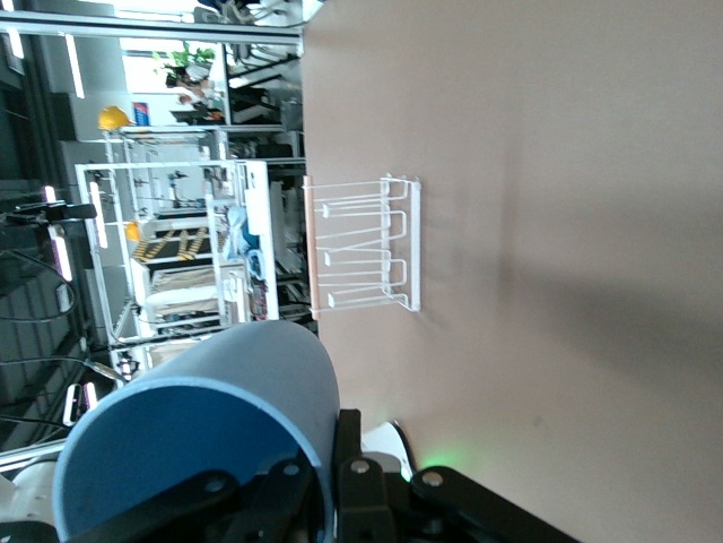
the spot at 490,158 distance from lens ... 55.2 centimeters
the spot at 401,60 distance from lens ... 74.1 centimeters
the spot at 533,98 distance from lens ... 47.1 centimeters
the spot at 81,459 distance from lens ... 12.3 centimeters
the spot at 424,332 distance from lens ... 78.7 centimeters
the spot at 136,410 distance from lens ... 14.6 centimeters
